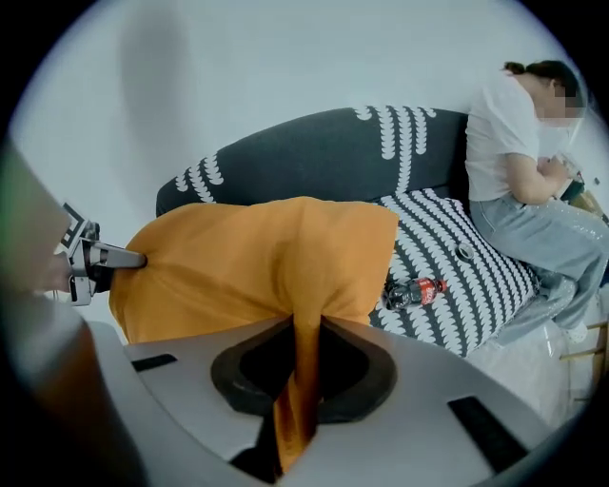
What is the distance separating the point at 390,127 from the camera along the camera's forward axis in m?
0.328

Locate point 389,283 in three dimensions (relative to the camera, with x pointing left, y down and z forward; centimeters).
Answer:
(-19.1, 9.4, 30.0)

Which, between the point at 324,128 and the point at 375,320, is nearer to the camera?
the point at 375,320

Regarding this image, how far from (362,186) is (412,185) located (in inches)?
8.42

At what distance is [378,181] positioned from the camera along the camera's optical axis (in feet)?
1.442

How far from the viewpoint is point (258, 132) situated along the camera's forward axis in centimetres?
34.8

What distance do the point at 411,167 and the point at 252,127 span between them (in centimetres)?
53.3

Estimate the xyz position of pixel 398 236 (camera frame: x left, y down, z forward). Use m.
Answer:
(-0.269, -0.021, 0.384)

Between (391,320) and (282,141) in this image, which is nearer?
(391,320)

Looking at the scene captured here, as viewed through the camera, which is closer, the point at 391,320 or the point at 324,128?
the point at 391,320

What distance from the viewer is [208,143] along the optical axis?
1.110 ft

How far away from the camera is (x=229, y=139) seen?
0.348 m

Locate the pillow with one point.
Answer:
(256, 262)

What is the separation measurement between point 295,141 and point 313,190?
159 millimetres

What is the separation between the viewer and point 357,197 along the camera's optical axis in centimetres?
47.8

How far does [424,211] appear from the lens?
41.4 cm

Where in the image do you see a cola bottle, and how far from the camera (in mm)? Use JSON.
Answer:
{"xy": [415, 291], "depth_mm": 247}

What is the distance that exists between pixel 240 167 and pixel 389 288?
1.654 feet

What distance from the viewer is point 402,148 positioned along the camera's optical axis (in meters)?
0.364
